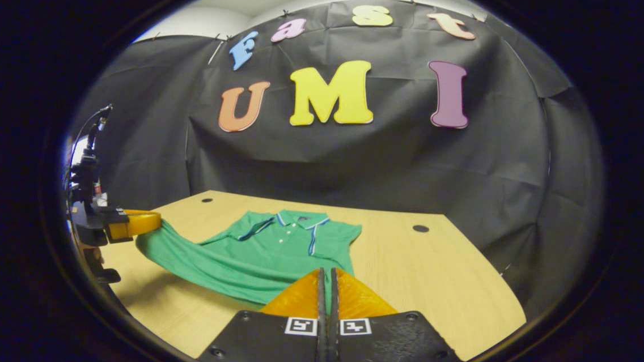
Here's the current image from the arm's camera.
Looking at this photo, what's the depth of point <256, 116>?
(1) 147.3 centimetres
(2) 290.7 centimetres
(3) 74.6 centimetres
3

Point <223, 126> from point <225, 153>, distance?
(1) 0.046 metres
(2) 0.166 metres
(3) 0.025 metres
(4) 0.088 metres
2

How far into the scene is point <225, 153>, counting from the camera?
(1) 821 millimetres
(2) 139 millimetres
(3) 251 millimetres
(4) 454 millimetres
1

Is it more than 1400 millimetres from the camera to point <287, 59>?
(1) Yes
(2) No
2

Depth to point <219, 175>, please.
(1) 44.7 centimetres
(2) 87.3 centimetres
2

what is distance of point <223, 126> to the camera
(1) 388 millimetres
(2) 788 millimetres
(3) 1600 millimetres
2

